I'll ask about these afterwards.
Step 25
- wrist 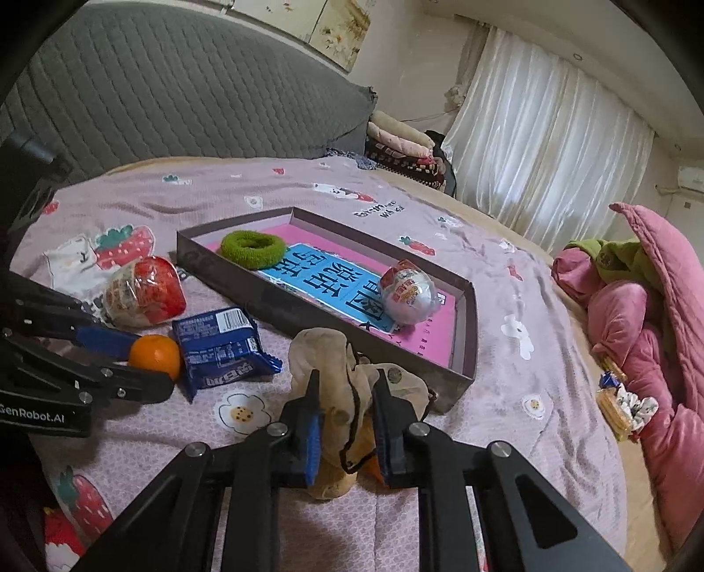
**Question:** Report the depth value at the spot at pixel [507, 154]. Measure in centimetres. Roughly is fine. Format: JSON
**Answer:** {"answer_cm": 202}

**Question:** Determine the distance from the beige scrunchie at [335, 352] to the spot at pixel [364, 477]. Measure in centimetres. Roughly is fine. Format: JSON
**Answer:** {"answer_cm": 8}

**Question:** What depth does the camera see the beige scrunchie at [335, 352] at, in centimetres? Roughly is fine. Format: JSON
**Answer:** {"answer_cm": 12}

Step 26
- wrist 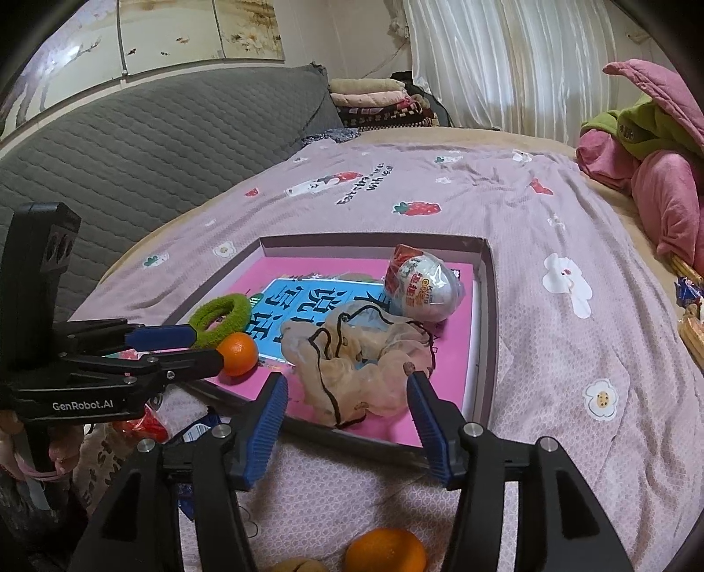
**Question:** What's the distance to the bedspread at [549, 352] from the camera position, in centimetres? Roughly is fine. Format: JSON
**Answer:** {"answer_cm": 17}

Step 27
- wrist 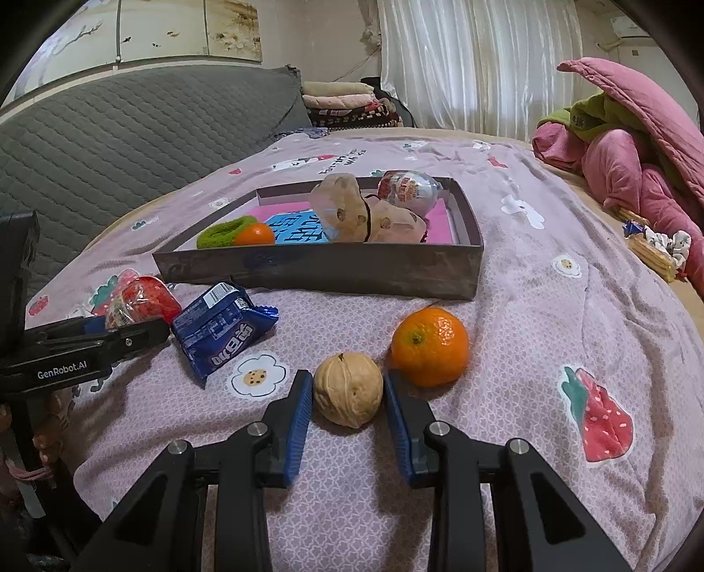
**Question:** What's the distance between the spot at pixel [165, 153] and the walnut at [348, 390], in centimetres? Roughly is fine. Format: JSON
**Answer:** {"answer_cm": 102}

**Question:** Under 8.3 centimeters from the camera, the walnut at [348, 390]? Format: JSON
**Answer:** {"answer": false}

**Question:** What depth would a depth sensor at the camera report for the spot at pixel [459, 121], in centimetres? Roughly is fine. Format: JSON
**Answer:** {"answer_cm": 203}

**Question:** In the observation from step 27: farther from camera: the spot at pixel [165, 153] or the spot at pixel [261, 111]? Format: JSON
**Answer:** {"answer": "spot at pixel [261, 111]"}

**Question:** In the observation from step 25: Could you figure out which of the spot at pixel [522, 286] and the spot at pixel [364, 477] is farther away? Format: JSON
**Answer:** {"answer": "spot at pixel [522, 286]"}

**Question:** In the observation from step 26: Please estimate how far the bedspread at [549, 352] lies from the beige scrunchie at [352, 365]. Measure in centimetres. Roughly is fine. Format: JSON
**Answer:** {"answer_cm": 16}

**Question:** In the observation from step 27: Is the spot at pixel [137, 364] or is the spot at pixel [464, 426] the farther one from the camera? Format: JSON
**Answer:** {"answer": "spot at pixel [137, 364]"}

